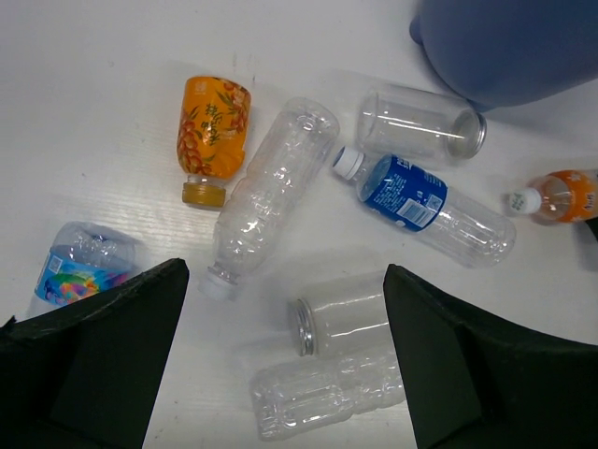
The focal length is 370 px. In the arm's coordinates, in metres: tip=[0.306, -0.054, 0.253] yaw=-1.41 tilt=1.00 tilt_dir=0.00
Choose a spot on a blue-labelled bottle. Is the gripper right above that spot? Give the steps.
Blue-labelled bottle: at (90, 261)
Where the gripper would land: (239, 266)
Gap right in the picture ≈ -0.121 m
Gap up in the picture ≈ 0.003 m
Picture right, in the arm's axes = (cos(yaw), sin(yaw)) = (cos(-1.41), sin(-1.41)) = (0.160, -0.987)
Picture up, in the arm's axes = (-sin(yaw), cos(yaw)) = (0.987, 0.160)
Move = gap right × picture right + gap up × picture up = -0.121 × (0.160, -0.987) + 0.003 × (0.987, 0.160) = (-0.016, 0.120) m
Target = tip + move = (0.306, -0.054) + (-0.016, 0.120) = (0.290, 0.066) m
Distance to move = √((-0.016)² + 0.120²) = 0.121 m
Lined up (within 0.02 m)? 0.121 ≥ 0.02, so no
